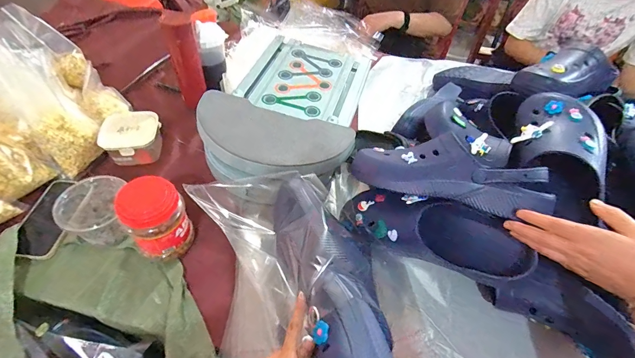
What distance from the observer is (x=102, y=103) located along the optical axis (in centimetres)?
71.3

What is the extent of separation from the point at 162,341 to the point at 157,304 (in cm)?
5.6

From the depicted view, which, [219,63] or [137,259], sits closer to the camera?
[137,259]

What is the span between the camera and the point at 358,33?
35.55 inches

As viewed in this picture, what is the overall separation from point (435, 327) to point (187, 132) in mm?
670

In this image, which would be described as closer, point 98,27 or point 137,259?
point 137,259

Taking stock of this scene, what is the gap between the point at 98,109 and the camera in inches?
27.51

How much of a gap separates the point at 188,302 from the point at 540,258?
0.53 metres

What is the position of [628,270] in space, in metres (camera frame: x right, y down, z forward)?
(0.339, 0.100, 0.344)

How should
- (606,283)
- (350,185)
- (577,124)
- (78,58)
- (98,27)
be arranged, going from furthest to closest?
(98,27), (78,58), (350,185), (577,124), (606,283)

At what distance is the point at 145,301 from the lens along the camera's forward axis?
1.657ft

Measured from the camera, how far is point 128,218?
0.46 meters

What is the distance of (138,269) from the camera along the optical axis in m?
0.53

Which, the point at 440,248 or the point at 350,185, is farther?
the point at 350,185

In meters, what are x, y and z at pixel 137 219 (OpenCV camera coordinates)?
(-0.263, 0.060, 0.461)

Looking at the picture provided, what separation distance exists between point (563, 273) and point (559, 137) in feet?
0.70

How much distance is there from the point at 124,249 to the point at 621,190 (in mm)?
840

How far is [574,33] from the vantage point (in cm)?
97.2

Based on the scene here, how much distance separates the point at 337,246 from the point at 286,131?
25.3 centimetres

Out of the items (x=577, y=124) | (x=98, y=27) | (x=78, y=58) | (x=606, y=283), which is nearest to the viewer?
(x=606, y=283)

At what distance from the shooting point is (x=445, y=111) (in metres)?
0.62

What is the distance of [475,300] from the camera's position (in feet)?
1.76

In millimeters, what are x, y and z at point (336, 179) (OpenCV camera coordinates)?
(42, 1, 682)
